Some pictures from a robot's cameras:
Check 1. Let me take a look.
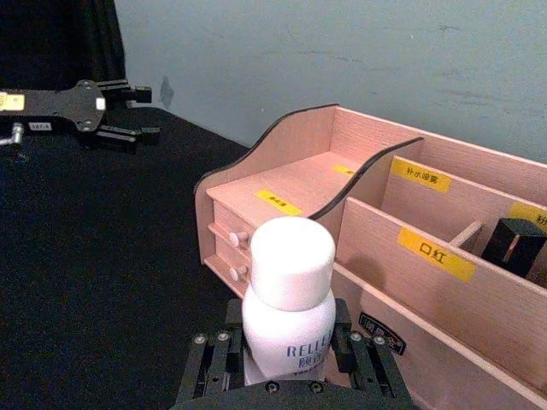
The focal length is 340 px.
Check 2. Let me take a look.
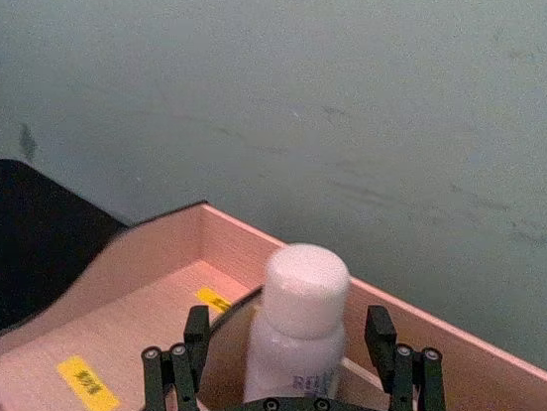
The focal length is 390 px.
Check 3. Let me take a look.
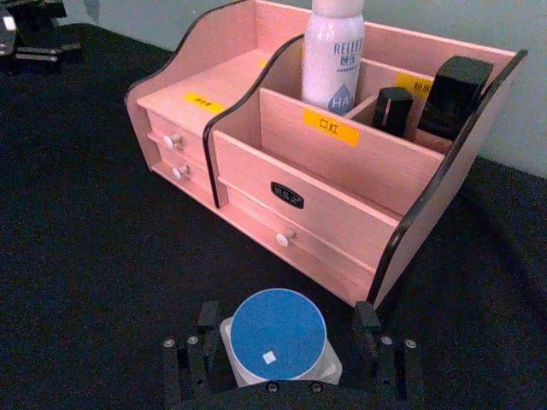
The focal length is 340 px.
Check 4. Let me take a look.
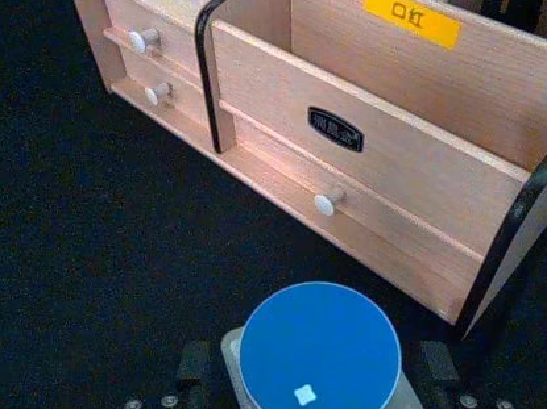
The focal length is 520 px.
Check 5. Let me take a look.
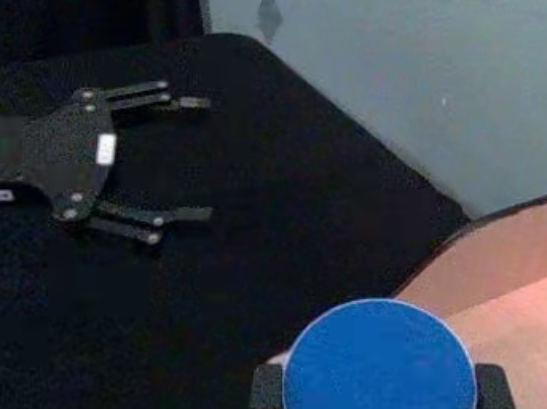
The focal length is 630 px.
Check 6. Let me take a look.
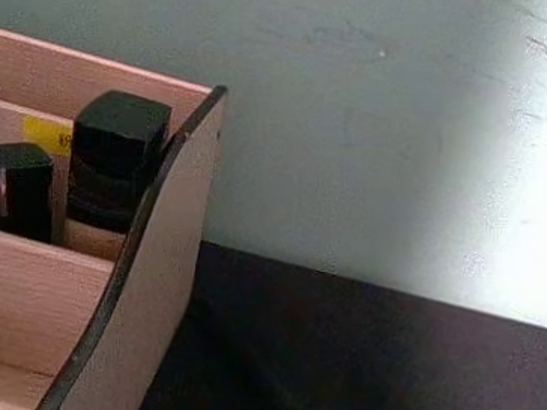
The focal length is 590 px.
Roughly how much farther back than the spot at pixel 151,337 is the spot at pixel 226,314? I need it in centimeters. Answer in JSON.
{"result_cm": 8.8}
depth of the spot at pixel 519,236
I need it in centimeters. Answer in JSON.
{"result_cm": 40.4}
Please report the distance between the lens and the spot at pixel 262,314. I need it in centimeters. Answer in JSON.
{"result_cm": 36.6}
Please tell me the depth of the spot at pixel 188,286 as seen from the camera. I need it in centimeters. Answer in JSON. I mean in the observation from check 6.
{"result_cm": 34.3}
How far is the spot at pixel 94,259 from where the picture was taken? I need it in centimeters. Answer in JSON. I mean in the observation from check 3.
{"result_cm": 29.4}
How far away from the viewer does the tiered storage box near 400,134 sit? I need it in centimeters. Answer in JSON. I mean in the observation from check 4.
{"result_cm": 19.7}
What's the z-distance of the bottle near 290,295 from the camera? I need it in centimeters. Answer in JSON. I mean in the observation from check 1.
{"result_cm": 12.3}
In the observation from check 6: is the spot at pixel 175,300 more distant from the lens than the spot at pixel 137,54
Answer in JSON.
{"result": false}
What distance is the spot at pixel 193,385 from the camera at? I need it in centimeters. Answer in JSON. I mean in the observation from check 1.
{"result_cm": 11.3}
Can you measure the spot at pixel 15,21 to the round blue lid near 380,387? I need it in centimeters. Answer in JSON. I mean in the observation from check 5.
{"result_cm": 85.9}
